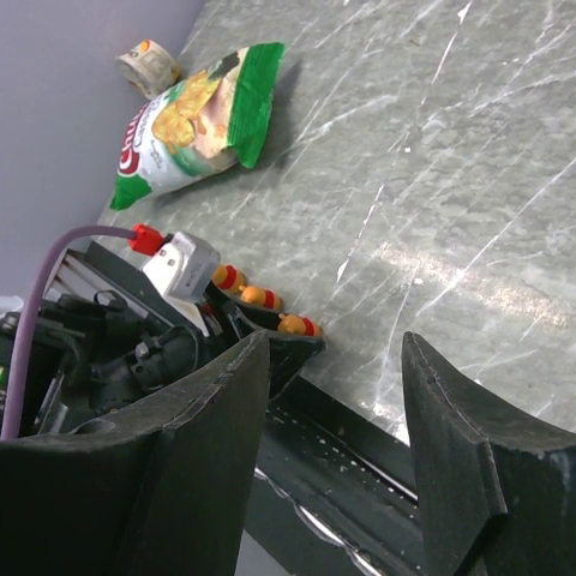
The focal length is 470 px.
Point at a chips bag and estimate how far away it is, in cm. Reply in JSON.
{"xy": [204, 126], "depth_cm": 53.7}
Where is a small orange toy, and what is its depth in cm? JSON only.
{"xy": [292, 324], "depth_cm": 45.0}
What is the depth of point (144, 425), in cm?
7.5
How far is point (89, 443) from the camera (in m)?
0.061
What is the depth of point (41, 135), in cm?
69.9
